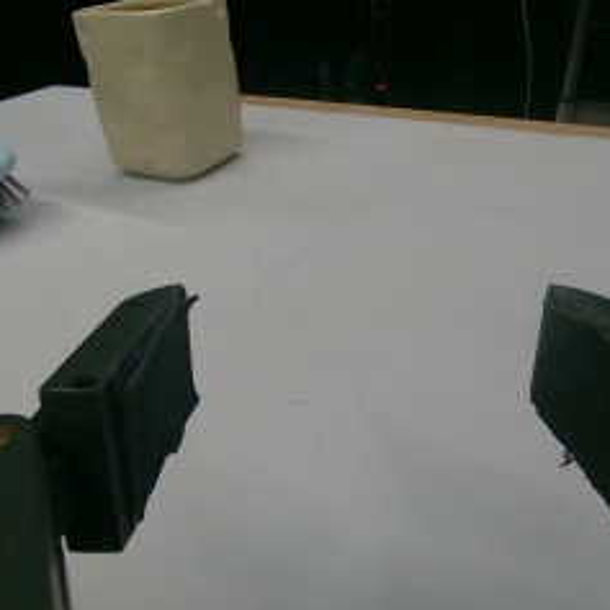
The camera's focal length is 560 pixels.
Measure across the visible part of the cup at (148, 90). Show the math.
True size ~ 9.2 cm
Opposite edges: (97, 98), (235, 78)
Size in pixels = sqrt((235 - 97)**2 + (98 - 78)**2) = 139 px
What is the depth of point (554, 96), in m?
1.543
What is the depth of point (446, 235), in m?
0.301
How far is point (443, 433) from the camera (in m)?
0.185
